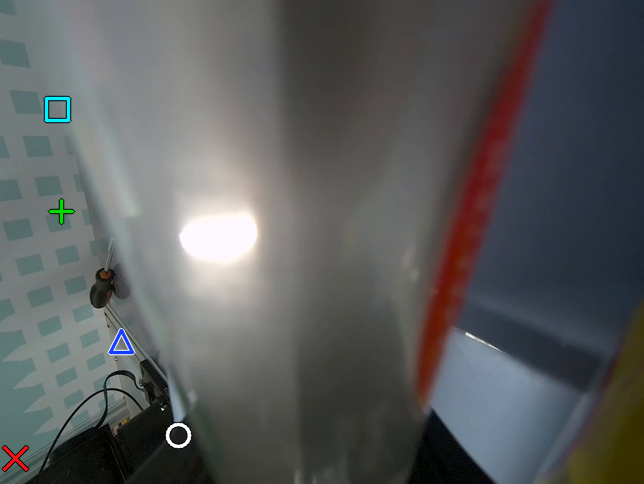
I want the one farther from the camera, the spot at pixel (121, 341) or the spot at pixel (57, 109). spot at pixel (121, 341)
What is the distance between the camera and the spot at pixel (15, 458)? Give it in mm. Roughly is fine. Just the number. 505
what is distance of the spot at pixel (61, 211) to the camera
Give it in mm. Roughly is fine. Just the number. 454
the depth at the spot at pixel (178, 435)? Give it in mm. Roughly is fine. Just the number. 66
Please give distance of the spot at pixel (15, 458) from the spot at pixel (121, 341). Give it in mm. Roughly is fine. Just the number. 307
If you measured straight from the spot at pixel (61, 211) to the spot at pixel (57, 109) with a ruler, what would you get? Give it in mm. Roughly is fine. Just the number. 161
